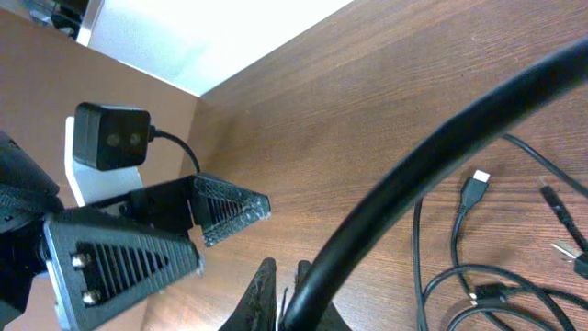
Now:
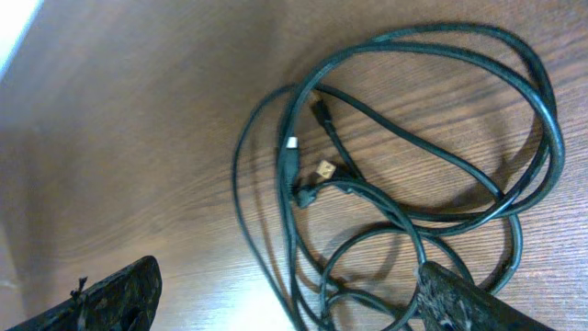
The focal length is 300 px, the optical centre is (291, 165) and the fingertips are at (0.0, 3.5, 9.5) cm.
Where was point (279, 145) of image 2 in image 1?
[471, 175]
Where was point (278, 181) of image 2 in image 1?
[460, 204]
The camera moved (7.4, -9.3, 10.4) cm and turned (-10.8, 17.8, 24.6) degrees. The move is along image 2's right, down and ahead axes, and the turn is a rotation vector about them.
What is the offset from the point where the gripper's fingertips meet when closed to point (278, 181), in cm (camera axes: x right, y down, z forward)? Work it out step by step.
In image 1: (460, 204)
Lens distortion: small
Corrected for the turn = (460, 204) rotated by (10.8, -17.8, -24.6) degrees = (345, 99)
Parallax in y = 99 - 181 = -82 px
Pixels from centre = 99 - 165 = -66 px
Depth = (focal length × move down - pixels from centre × move ahead) / parallax = (300 × (-9.3) - (-66) × 10.4) / (-82) = (-2790 - (-686.4)) / (-82) = -2103.6 / (-82) = 25.7 cm
Right of the camera = (x - centre x) × depth / focal length = (278 - 291) × 25.7 / 300 = -1.1 cm
Down from the camera = (y - centre y) × depth / focal length = (181 - 165) × 25.7 / 300 = 1.4 cm
From the fingertips = (right, down, depth) - fingertips = (-1.1, 1.4, 25.7) - (0.0, 3.5, 9.5) = (-1.1, -2.1, 16.2) cm
Would closing now pinch that exact spot? no
